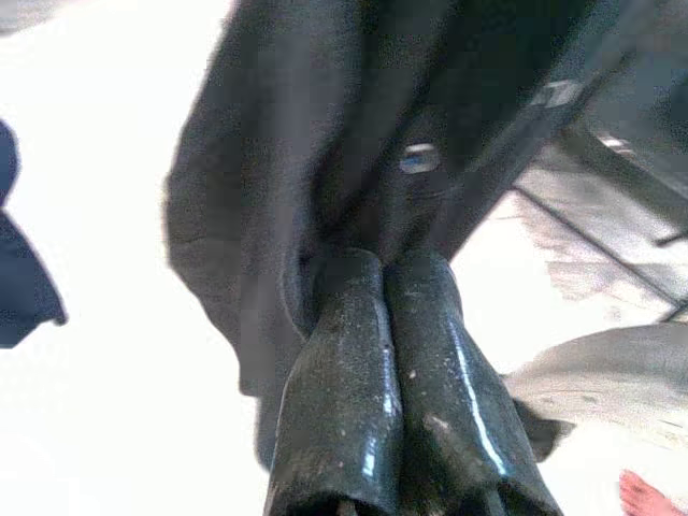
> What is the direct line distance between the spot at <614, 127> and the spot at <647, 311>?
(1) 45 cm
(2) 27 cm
1
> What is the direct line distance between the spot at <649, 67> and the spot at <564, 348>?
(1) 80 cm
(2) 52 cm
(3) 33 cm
1
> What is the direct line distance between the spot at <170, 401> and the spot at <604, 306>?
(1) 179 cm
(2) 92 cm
2
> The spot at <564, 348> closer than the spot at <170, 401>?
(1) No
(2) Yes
2
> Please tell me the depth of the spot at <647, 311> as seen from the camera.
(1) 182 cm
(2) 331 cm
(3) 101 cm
3
